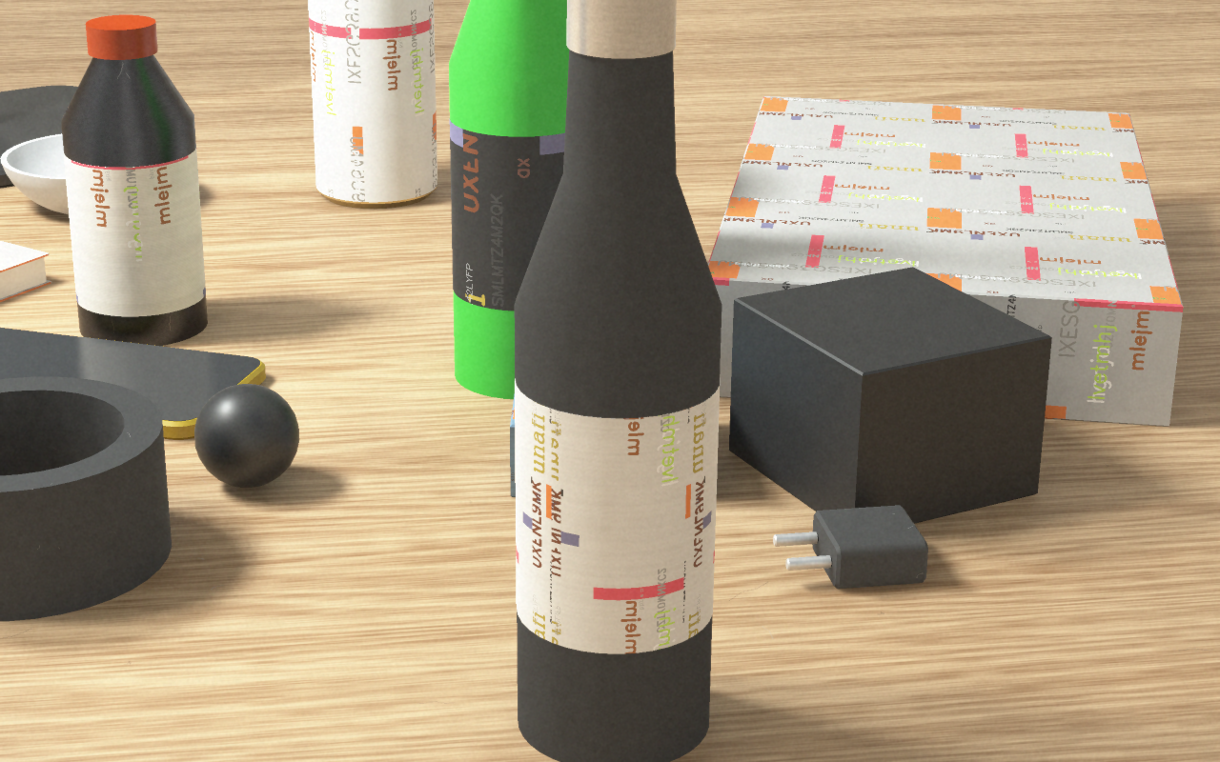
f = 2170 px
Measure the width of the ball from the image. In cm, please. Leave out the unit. 3.9
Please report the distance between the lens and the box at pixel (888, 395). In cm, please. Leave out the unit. 78.2
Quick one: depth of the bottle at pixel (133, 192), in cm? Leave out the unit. 94.3
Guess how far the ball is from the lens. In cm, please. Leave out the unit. 81.1
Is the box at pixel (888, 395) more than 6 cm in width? Yes.
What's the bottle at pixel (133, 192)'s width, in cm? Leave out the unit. 5.6
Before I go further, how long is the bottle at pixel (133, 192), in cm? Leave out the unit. 14.4
